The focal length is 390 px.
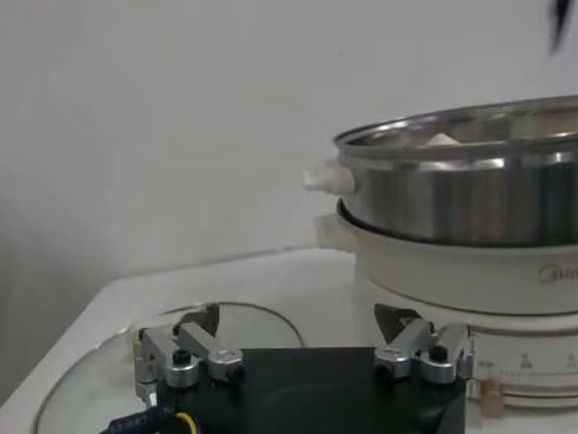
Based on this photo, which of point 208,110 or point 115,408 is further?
point 208,110

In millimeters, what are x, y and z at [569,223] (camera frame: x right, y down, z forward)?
(183, 4, 259)

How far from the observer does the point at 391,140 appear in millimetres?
486

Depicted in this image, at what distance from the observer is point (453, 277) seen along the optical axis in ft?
0.979

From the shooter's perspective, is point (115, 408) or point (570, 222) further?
point (115, 408)

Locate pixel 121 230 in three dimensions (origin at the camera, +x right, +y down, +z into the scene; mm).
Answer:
(-308, 25, 702)

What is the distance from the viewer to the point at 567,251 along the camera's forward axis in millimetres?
261

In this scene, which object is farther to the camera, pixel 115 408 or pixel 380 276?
pixel 115 408

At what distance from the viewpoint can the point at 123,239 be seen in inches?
27.84

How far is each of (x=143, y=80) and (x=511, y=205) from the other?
0.574 meters

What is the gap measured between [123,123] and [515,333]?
62.2cm

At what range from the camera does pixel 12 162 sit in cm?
65.0

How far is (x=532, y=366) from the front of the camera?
0.291 m

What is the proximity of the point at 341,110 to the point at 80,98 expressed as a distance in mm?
436

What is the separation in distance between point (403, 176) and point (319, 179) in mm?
85

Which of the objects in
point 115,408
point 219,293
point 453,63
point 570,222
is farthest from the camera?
point 453,63

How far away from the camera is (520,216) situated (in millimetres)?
264

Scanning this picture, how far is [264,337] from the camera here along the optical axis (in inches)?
18.39

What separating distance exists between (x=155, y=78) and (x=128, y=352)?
423mm

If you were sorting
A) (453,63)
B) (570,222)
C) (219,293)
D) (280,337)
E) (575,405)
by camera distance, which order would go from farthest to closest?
(453,63) > (219,293) > (280,337) > (575,405) > (570,222)

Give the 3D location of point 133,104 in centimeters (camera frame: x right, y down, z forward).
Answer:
(-25.9, -18.7, 63.9)

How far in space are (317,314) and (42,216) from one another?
1.732ft

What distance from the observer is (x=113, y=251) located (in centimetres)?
71.2
